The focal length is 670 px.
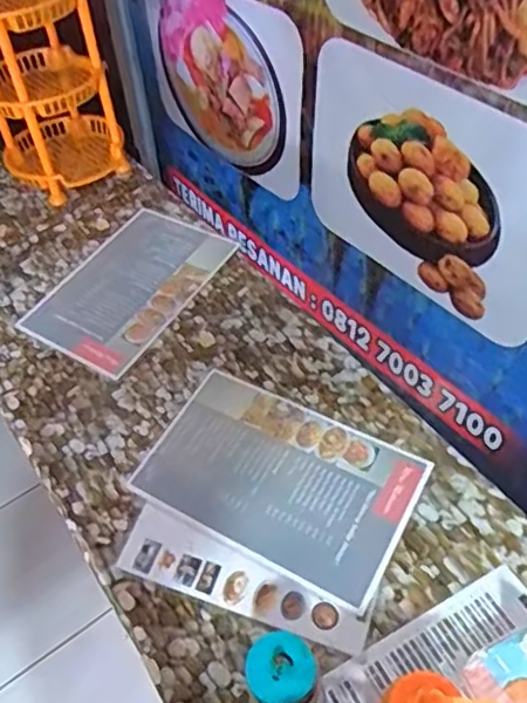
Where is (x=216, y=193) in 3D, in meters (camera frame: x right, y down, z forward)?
(-0.136, -0.445, 1.890)

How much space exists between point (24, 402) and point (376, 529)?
517 millimetres

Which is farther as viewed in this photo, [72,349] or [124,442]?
[72,349]

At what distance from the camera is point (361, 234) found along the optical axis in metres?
1.47

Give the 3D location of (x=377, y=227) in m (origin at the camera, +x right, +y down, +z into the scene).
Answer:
(0.239, -0.260, 1.429)

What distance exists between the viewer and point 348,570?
2.545ft

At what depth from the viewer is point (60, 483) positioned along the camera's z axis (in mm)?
868

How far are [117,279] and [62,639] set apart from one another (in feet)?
2.87

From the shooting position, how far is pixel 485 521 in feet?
2.63

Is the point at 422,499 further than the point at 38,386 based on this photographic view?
No

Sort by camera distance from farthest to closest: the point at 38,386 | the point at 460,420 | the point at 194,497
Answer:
the point at 460,420 > the point at 38,386 > the point at 194,497

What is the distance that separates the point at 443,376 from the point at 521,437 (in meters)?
0.20

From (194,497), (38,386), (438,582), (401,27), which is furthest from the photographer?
(401,27)

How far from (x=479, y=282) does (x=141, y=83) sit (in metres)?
1.15

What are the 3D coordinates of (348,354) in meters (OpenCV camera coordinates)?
(0.121, 0.004, 0.972)

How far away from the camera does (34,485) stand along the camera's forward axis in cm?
175.0

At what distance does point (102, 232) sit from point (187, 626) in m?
0.71

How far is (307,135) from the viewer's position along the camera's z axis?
56.40 inches

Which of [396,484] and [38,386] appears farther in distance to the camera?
[38,386]

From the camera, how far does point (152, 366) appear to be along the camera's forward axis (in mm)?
972

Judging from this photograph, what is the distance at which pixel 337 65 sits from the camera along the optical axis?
1.27 metres

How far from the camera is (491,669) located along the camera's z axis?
64.4cm

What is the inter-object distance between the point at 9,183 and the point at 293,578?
951 millimetres
